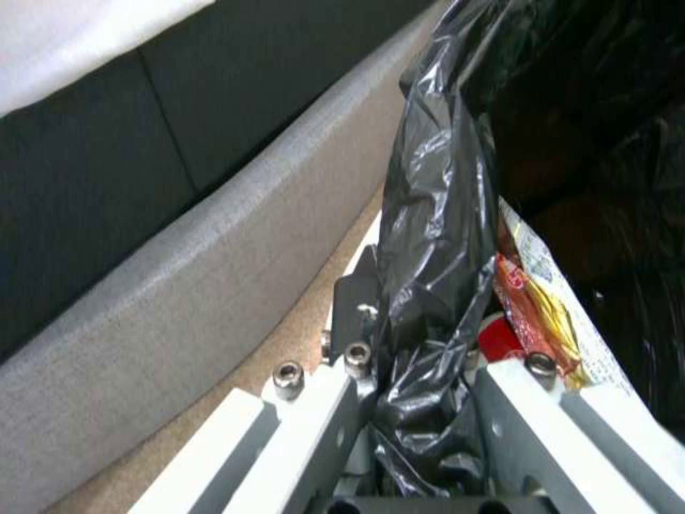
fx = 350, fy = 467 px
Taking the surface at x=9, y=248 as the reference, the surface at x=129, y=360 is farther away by 9.7 centimetres.
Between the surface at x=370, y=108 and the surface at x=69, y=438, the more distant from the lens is the surface at x=370, y=108.
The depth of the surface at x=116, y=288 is 32.4 centimetres.
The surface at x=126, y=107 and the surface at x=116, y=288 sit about 12.6 centimetres from each other.
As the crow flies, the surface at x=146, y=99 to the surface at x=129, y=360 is 19.8 centimetres.
